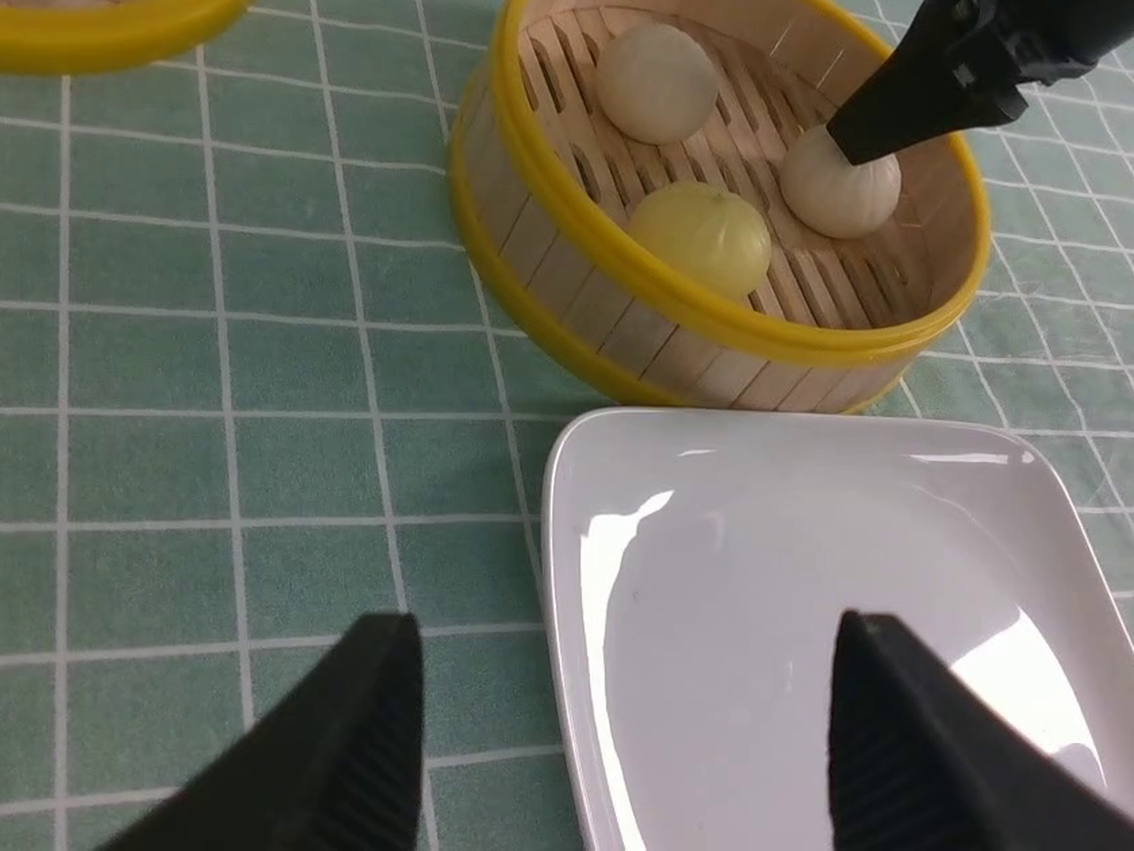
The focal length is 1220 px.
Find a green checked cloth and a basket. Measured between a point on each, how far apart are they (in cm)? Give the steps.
Green checked cloth: pixel (141, 409), depth ≈ 38.8 cm
Basket: pixel (801, 349), depth ≈ 43.5 cm
Gap across the image ≈ 21.9 cm
Depth gap = 43.5 − 38.8 = 4.7 cm
Distance = √(gap across the image² + depth gap²) = √(21.9² + 4.7²) = 22.4 cm
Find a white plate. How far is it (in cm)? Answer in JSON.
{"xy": [741, 522], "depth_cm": 45.0}
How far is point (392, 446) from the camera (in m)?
0.42
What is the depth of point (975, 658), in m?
0.46
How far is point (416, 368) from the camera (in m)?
0.44
